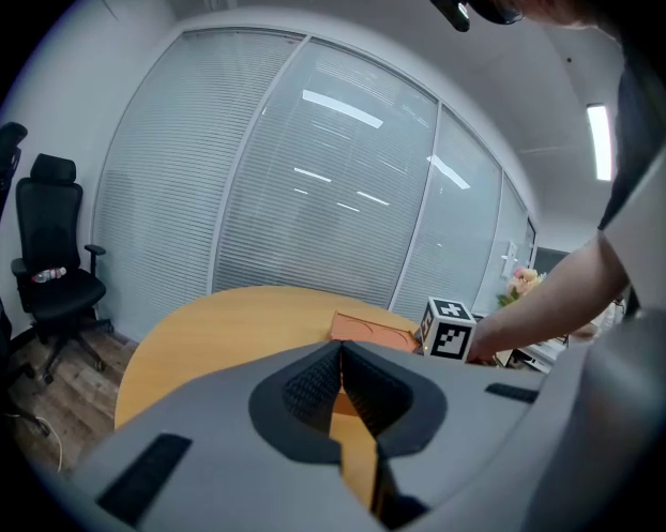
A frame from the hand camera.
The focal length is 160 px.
Q1. closer to camera: the point at [256, 252] or the point at [397, 314]?
A1. point at [256, 252]

Q2. Distance of the point at [267, 259] relative to the box at [366, 331]? (Unit: mm) A rough figure will do. Digits only.
A2. 620

Q3. For this image, is the camera closer to the box at [366, 331] or not, when compared with the point at [191, 247]? Yes or no?
A3. Yes.

Q4. closer to camera: the point at [225, 322] or the point at [473, 309]?
A4. point at [225, 322]

